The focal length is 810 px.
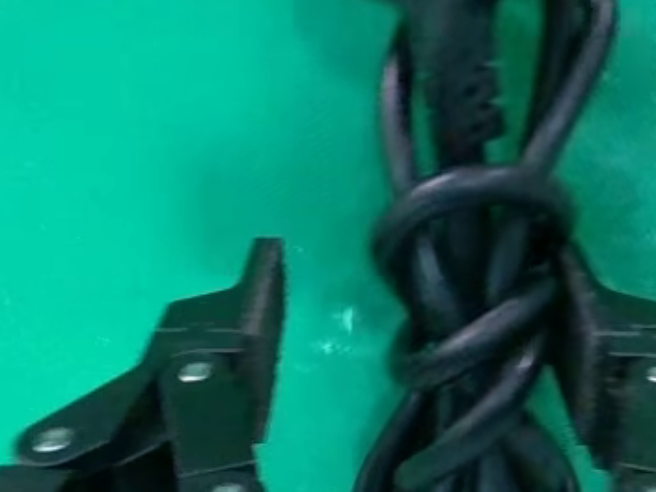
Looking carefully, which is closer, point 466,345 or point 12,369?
point 466,345

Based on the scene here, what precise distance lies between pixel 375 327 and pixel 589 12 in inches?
3.27

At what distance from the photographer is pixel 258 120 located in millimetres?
183

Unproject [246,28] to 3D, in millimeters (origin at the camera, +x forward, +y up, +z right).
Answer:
(180, 48, -18)

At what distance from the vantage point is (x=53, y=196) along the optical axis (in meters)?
0.192

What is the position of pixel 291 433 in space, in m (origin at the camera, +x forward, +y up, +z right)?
(0.193, -0.045, -0.008)

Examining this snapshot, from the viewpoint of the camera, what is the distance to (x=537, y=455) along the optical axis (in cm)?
15.2

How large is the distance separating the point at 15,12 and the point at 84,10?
0.016 metres

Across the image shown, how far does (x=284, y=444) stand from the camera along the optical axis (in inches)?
7.61

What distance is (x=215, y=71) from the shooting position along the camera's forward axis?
0.182 metres

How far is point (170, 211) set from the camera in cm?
18.8

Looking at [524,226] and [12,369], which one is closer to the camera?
[524,226]

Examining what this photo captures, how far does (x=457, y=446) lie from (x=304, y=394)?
54 mm

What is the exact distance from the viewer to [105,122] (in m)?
0.187

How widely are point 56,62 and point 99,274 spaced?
49mm

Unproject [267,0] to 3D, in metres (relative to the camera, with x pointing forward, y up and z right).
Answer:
(0.179, 0.053, -0.013)

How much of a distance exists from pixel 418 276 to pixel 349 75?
0.056 meters

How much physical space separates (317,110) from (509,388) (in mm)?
75

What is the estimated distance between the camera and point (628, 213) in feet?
0.600

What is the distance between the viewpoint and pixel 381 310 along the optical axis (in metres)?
0.186
